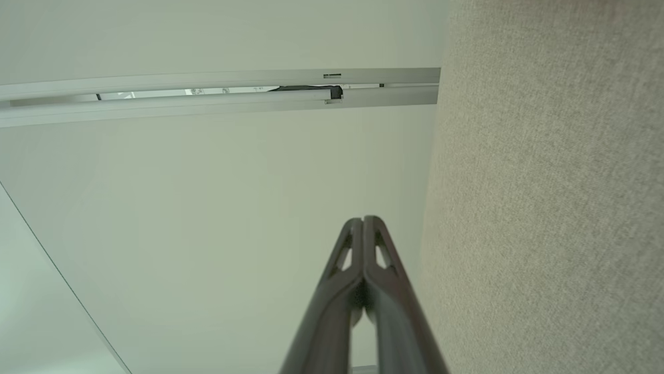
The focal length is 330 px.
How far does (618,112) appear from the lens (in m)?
0.14

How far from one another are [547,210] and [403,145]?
0.57m

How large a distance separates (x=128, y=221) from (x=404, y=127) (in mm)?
673

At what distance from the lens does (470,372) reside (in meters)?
0.29

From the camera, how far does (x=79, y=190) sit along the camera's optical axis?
29.30 inches

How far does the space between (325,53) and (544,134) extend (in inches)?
21.37

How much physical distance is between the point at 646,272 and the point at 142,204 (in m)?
0.86

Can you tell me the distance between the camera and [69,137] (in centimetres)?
68.9

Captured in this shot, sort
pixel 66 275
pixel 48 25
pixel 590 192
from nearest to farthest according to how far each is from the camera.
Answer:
pixel 590 192 < pixel 48 25 < pixel 66 275

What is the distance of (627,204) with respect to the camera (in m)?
0.13

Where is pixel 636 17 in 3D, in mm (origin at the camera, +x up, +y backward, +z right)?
(71, -128, 127)

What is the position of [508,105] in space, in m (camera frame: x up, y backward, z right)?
(0.058, -0.229, 0.125)

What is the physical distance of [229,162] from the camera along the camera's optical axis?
734 millimetres

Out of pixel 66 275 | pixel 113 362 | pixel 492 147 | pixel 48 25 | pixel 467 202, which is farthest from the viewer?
pixel 113 362

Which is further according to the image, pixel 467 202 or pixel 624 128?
pixel 467 202

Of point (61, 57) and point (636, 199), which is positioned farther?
point (61, 57)

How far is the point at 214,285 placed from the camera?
90.0 cm

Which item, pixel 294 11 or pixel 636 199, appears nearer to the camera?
pixel 636 199

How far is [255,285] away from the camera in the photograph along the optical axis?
35.87 inches

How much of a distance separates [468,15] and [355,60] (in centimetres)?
38.8

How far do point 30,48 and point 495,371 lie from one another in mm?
892

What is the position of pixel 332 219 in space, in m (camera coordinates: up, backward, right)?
(-0.082, -0.828, 0.000)

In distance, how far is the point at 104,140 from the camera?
27.43 inches
